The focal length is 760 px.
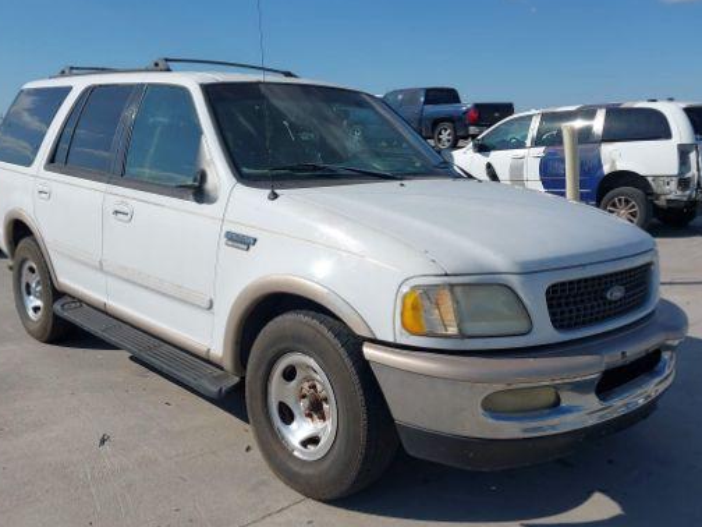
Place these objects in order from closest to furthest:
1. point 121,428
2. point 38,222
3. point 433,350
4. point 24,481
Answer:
point 433,350 → point 24,481 → point 121,428 → point 38,222

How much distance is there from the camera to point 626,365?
131 inches

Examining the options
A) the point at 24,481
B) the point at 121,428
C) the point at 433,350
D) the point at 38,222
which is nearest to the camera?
the point at 433,350

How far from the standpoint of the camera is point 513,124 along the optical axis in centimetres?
1187

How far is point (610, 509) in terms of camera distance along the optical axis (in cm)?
344

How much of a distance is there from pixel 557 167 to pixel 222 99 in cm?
785

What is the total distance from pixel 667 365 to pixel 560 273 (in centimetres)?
89

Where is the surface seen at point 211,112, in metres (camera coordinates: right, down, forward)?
(-0.74, -0.80, 4.01)

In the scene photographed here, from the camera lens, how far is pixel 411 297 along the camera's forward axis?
9.65 feet

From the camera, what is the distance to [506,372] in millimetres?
2866

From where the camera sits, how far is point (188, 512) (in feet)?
11.0

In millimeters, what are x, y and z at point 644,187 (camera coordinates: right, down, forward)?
(3982, -1034, 10589)

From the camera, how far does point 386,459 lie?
10.6ft

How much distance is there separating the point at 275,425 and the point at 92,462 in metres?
1.03

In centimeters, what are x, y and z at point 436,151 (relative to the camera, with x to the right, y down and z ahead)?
(54, -71, 486)

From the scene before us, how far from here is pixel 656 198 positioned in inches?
414

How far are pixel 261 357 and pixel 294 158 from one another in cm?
113

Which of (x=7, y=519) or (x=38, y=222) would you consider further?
(x=38, y=222)

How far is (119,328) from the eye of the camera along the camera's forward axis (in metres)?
4.63

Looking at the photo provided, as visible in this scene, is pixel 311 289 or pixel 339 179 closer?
pixel 311 289

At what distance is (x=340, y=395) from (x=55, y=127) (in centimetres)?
338

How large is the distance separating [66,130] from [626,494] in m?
4.15

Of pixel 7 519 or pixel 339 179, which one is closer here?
pixel 7 519
